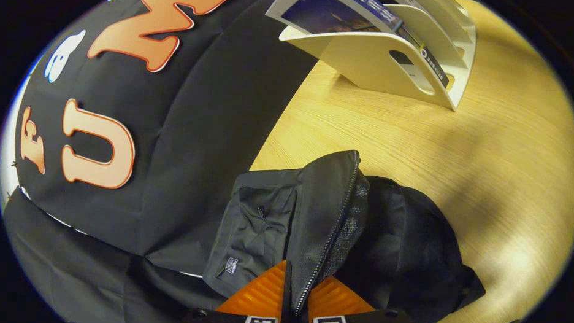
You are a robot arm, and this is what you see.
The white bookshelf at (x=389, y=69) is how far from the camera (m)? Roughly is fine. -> 0.20
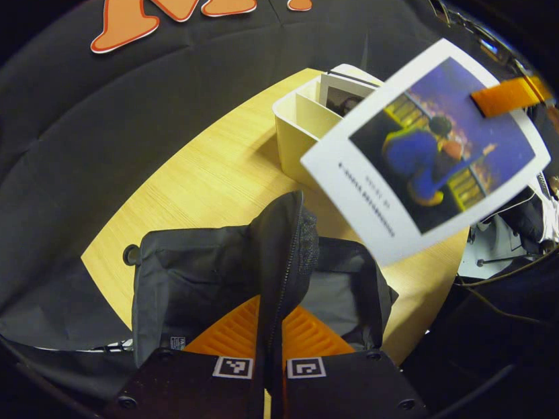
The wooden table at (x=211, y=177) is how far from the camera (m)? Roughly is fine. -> 0.51
